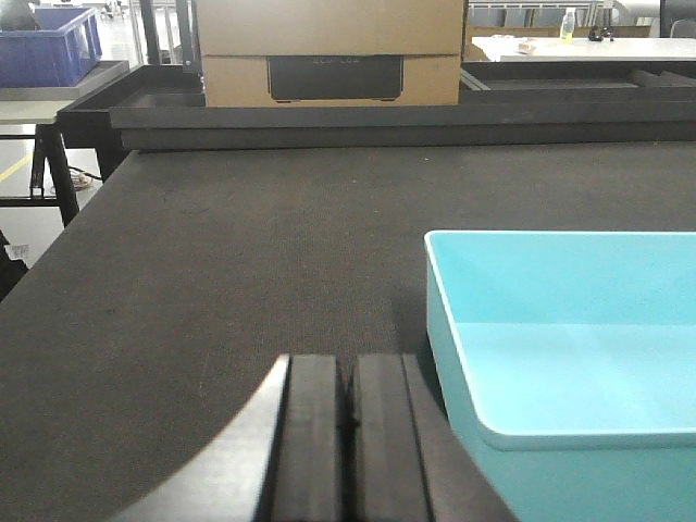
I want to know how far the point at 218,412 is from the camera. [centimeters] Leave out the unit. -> 43.5
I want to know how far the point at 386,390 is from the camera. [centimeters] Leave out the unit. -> 9.7
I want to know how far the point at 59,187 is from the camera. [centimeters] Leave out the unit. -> 136.6
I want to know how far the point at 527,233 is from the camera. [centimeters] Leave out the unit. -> 49.2
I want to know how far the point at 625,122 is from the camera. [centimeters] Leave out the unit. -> 102.9
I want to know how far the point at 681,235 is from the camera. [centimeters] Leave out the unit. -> 49.5
